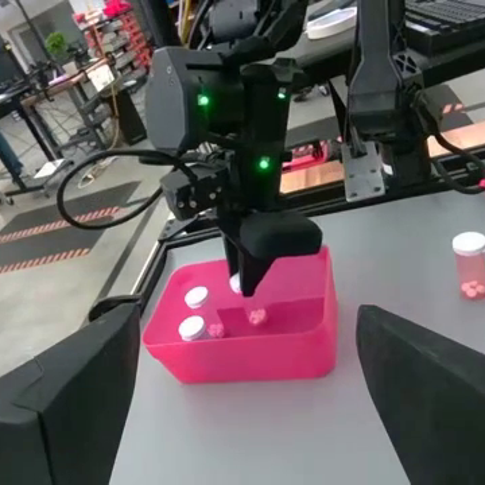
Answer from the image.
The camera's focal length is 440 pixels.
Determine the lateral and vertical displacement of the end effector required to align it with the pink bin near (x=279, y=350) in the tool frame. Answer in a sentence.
Slide 51 mm right and 164 mm down.
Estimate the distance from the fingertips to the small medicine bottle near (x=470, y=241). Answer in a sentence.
I'd put it at 346 mm.
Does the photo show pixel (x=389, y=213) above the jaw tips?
Yes.
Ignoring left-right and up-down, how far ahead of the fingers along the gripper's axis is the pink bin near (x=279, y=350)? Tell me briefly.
236 mm.
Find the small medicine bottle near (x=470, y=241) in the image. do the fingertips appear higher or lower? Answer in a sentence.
The fingertips are lower in the image.
